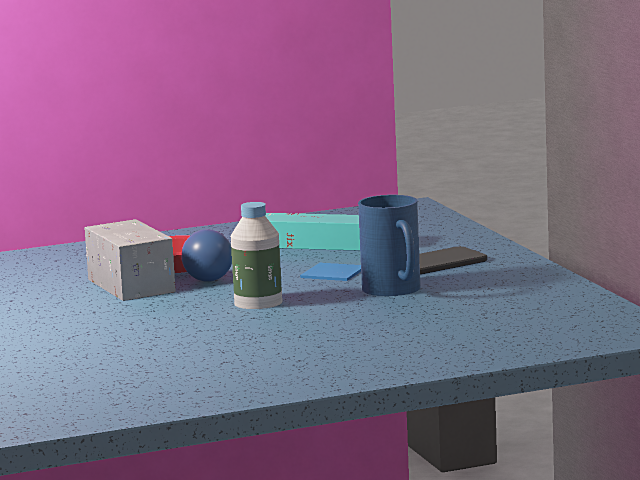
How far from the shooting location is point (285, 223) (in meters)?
3.206

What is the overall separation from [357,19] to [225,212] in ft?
1.136

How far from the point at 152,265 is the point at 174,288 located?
0.145 feet

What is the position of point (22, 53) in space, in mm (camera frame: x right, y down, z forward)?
(-421, -264, 3377)

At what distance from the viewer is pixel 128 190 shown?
3.474 meters

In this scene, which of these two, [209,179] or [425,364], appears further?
[209,179]

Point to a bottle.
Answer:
(256, 260)

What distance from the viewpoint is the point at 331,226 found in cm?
318.9

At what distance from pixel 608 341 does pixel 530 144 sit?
4672 mm

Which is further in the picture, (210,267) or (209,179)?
(209,179)

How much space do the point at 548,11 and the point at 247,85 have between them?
452 mm

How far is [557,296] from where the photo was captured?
2.922 metres

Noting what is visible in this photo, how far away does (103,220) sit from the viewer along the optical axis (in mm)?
3471

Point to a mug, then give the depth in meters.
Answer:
(389, 245), 2.943 meters

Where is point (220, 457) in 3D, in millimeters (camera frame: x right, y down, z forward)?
(-151, 329, 3615)

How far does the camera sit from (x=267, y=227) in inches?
114.98

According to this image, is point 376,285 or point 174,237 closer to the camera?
point 376,285

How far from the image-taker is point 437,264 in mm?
3065

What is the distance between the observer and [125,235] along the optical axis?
9.936 ft
